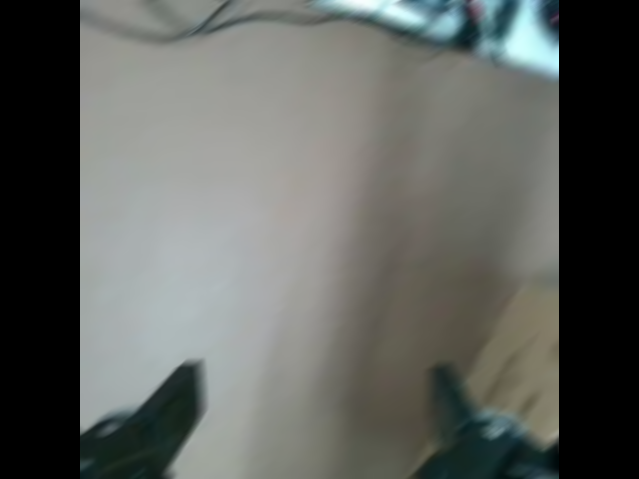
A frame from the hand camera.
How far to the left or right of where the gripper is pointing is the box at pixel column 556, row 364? 27 cm right, approximately.
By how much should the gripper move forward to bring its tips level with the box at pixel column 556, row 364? Around 30 cm to go.
